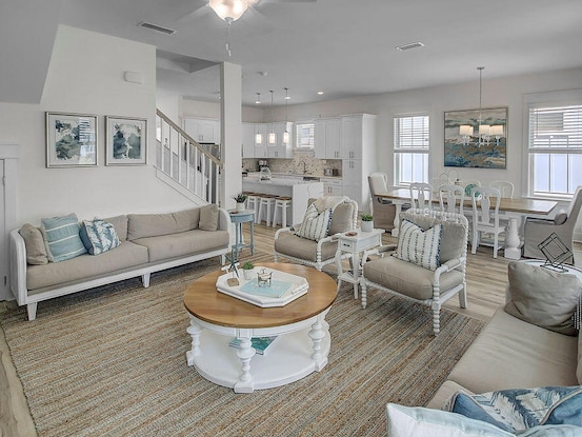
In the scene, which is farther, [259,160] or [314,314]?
[259,160]

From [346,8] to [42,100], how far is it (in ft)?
10.7

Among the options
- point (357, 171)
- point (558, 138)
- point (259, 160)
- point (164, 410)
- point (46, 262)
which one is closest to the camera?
point (164, 410)

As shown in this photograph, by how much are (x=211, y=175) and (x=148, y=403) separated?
3903 mm

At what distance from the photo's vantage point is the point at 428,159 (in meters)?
8.32

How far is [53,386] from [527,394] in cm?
275

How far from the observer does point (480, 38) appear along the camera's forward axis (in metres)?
4.68

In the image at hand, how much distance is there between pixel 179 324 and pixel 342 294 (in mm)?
1678

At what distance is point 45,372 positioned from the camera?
9.39 feet

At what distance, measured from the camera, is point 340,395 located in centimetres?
252

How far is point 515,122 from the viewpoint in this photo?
6.98 meters

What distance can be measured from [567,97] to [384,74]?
2.93 metres

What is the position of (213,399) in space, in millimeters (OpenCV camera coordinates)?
(-476, 1110, 2501)

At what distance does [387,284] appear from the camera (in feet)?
11.5

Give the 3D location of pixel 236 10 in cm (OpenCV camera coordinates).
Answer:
(-39, -149, 290)

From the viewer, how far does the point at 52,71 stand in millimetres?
4366

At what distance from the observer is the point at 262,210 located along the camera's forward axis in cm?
858

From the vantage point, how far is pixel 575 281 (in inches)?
93.0

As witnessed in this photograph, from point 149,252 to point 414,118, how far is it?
6343 millimetres

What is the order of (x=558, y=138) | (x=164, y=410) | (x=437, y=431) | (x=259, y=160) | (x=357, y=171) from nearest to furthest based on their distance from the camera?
(x=437, y=431), (x=164, y=410), (x=558, y=138), (x=357, y=171), (x=259, y=160)

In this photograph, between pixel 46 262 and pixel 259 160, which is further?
pixel 259 160

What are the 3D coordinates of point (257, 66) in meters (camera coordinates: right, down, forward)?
(-0.51, -2.32, 6.23)
